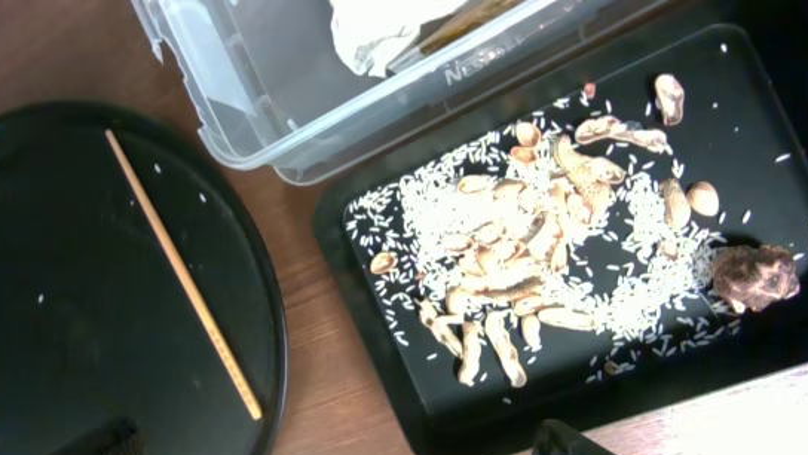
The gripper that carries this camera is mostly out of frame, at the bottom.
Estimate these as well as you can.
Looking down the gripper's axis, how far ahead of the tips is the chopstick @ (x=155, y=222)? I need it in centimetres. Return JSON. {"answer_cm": 26.7}
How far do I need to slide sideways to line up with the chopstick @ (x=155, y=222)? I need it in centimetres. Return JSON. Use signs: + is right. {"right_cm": -13.5}
